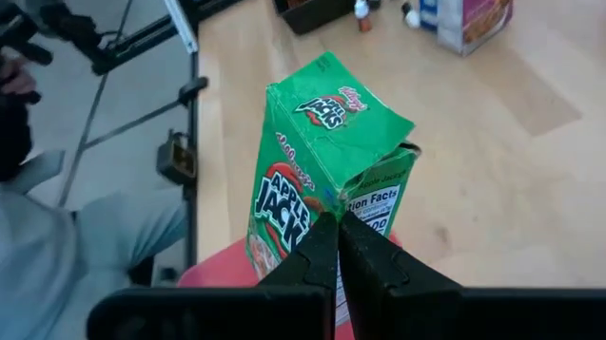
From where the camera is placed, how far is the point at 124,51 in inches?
28.69

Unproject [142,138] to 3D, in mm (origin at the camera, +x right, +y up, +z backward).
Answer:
(-1118, 221, -2129)

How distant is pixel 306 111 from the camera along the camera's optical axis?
119 mm

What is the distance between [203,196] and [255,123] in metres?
0.13

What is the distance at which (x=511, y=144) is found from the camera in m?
0.29

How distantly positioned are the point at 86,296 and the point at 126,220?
0.19m

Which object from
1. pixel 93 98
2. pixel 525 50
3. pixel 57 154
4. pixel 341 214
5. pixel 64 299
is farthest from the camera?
pixel 93 98

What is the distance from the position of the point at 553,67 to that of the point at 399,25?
20.1 centimetres

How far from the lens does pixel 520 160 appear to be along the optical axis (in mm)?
284

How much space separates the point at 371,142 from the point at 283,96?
1.61 inches

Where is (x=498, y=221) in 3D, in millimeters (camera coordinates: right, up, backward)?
(171, -45, -265)

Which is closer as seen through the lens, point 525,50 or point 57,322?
point 525,50

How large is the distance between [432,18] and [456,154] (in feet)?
0.61

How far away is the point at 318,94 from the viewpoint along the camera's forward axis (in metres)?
0.12

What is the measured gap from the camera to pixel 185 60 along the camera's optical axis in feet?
2.06

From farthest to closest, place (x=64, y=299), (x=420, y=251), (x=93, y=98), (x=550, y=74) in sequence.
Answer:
1. (x=93, y=98)
2. (x=64, y=299)
3. (x=550, y=74)
4. (x=420, y=251)

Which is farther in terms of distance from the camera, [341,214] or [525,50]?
[525,50]

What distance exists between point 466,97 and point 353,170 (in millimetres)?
301

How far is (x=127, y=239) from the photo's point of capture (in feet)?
2.58

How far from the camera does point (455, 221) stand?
0.28 metres

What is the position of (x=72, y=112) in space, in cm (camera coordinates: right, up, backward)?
(-206.2, 51.5, -273.1)

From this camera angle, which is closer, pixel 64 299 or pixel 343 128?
pixel 343 128

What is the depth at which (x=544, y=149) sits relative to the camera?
281 mm
